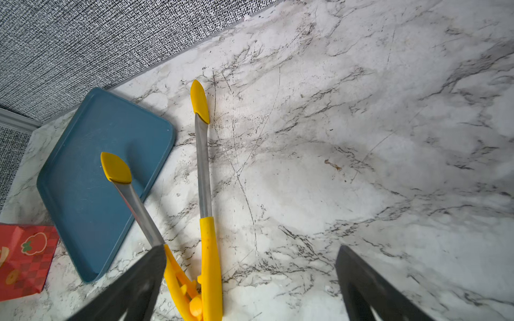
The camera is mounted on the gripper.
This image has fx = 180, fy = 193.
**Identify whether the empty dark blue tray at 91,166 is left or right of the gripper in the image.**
left

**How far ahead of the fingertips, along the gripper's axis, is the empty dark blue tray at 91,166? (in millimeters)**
Close to 262 mm.

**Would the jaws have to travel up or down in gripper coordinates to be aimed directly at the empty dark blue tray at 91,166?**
It's down.

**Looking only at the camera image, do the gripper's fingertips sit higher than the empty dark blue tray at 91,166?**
No.

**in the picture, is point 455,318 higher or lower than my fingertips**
Point 455,318 is lower in the picture.

